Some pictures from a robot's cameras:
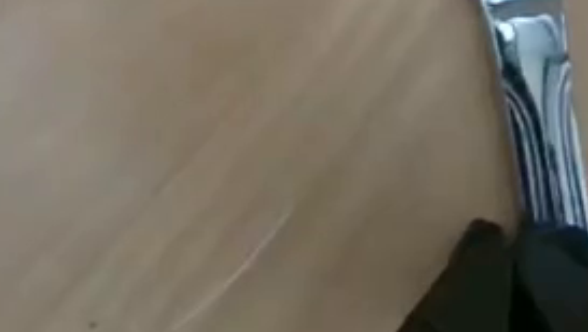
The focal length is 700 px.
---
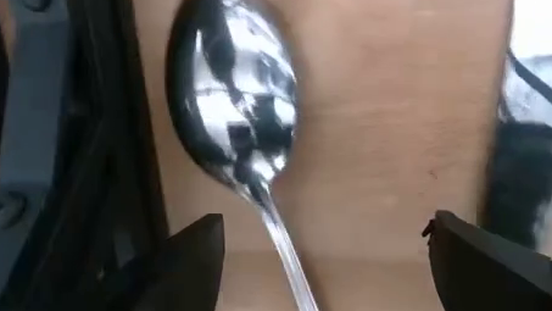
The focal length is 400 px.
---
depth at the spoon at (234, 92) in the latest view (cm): 11.2
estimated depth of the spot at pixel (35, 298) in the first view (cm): 10.8
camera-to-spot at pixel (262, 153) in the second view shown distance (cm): 11.5
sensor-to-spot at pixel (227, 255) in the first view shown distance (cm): 10.7
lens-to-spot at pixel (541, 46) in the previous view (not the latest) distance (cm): 10.0
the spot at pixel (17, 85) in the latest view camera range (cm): 10.0
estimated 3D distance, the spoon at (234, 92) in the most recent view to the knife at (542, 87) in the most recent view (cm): 8.0
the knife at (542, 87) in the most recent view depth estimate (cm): 9.6
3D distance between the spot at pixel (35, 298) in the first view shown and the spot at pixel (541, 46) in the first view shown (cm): 8.2
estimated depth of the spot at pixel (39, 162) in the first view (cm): 10.4
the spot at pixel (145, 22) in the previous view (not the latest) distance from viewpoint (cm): 10.1
